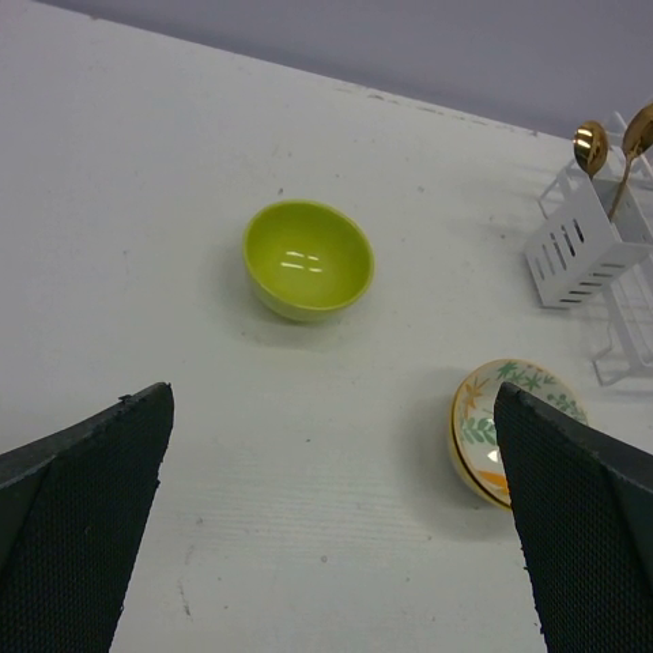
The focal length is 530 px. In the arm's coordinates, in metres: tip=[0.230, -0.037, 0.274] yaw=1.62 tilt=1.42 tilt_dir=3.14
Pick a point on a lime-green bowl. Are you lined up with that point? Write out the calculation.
Lime-green bowl: pixel (308, 255)
Where the gripper would land, going straight down: (231, 565)
Gap right in the image ≈ 0.036 m
Gap up in the image ≈ 0.255 m
Image right, in the arm's axes = (cos(yaw), sin(yaw)) = (cos(1.62), sin(1.62)) = (-0.049, 0.999)
Image up, in the arm's axes = (-sin(yaw), cos(yaw)) = (-0.999, -0.049)
Move = gap right × image right + gap up × image up = 0.036 × (-0.049, 0.999) + 0.255 × (-0.999, -0.049) = (-0.257, 0.023) m
New position = tip + move = (0.230, -0.037) + (-0.257, 0.023) = (-0.027, -0.014) m
Length of the move = √((-0.257)² + 0.023²) = 0.258 m
Lined up (within 0.02 m)? 0.258 ≥ 0.02, so no
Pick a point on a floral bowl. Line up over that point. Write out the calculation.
Floral bowl: pixel (482, 455)
Where the gripper would land, going straight down: (231, 565)
Gap right in the image ≈ 0.192 m
Gap up in the image ≈ 0.088 m
Image right, in the arm's axes = (cos(yaw), sin(yaw)) = (cos(1.62), sin(1.62)) = (-0.049, 0.999)
Image up, in the arm's axes = (-sin(yaw), cos(yaw)) = (-0.999, -0.049)
Move = gap right × image right + gap up × image up = 0.192 × (-0.049, 0.999) + 0.088 × (-0.999, -0.049) = (-0.097, 0.187) m
New position = tip + move = (0.230, -0.037) + (-0.097, 0.187) = (0.133, 0.150) m
Length of the move = √((-0.097)² + 0.187²) = 0.211 m
Lined up before the move (within 0.02 m)? 0.211 ≥ 0.02, so no
